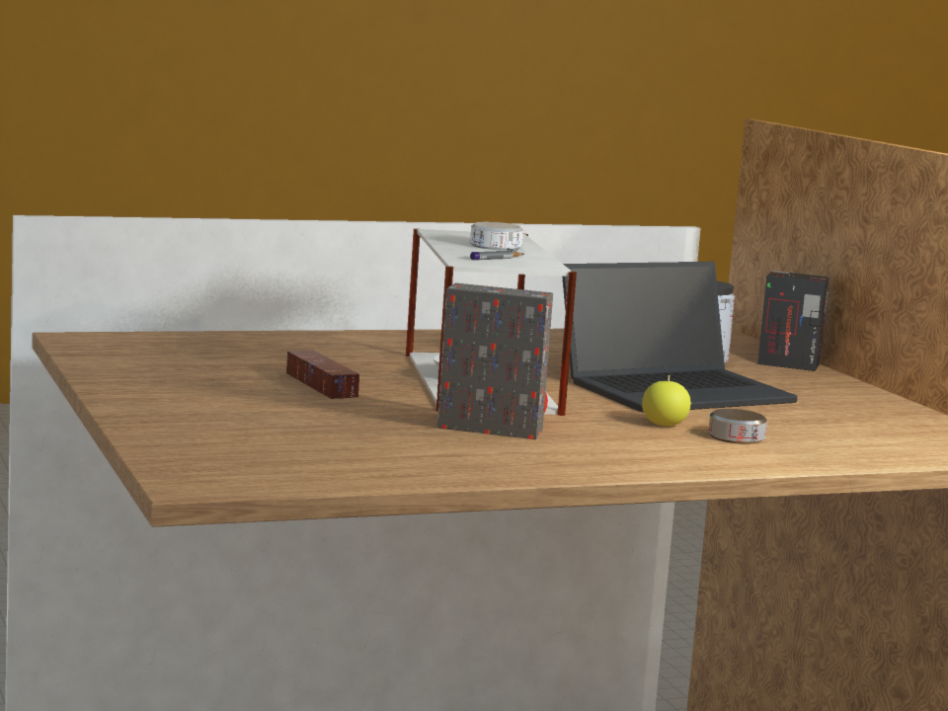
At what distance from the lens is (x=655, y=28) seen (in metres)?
6.179

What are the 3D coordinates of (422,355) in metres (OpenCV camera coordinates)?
(-0.090, -0.001, 3.063)

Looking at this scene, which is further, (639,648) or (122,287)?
(639,648)

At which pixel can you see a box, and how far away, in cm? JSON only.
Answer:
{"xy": [323, 374], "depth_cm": 274.4}

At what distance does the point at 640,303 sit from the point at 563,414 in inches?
15.06

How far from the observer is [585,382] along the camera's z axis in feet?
9.564

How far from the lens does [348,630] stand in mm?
3606

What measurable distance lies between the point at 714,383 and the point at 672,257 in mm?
776

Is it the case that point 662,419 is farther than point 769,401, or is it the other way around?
point 769,401

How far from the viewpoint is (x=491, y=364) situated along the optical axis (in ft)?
8.375

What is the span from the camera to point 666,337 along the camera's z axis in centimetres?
304.2

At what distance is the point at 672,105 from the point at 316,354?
3620mm

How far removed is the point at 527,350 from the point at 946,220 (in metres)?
0.816

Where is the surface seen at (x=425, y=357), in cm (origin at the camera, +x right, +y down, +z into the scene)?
(-8.4, 0.4, 304.0)

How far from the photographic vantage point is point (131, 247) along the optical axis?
3.277 m

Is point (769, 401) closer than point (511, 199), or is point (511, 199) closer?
point (769, 401)

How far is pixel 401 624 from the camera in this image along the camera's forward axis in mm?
3648

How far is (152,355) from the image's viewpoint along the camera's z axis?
115.99 inches
